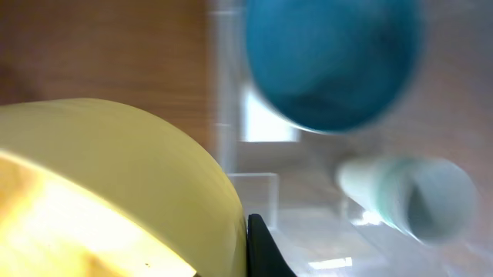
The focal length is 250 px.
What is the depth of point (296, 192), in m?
0.338
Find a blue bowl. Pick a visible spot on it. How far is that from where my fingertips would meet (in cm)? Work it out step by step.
Where the fingertips would meet: pixel (244, 227), depth ≈ 9.5 cm
Blue bowl: pixel (333, 48), depth ≈ 31.5 cm
Ahead = object depth - fingertip depth = 31.5 - 9.5 = 22.0 cm
Right of the fingertips ≈ 10.9 cm
Down from the fingertips ≈ -14.8 cm
Total distance = √(ahead² + right² + down²) = √(22.0² + 10.9² + (-14.8)²) = 28.7 cm
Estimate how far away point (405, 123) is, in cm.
36.3
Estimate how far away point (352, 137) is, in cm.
34.8
